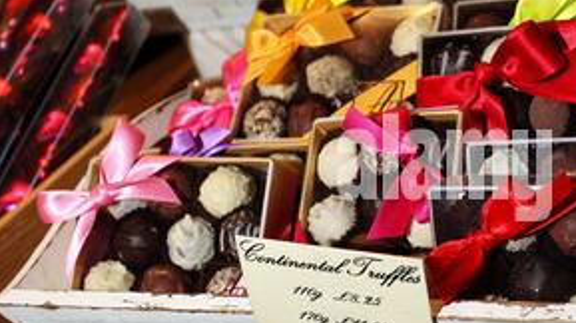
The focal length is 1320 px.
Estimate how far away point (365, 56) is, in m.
0.706
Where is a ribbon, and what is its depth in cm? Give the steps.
Pixel: (108, 188)
Edges: (44, 222), (166, 156)
Apparent size = sqrt((166 - 44)^2 + (222 - 156)^2) = 139 px
Physical size: about 6.9 cm
Distance = focal length * physical size / apparent size = 1320 * 6.9 / 139 = 65.5 cm
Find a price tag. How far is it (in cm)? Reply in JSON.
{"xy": [343, 312], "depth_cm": 57.7}
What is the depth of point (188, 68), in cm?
88.1
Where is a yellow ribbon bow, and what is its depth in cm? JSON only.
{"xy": [301, 24], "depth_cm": 70.6}
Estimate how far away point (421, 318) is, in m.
0.559
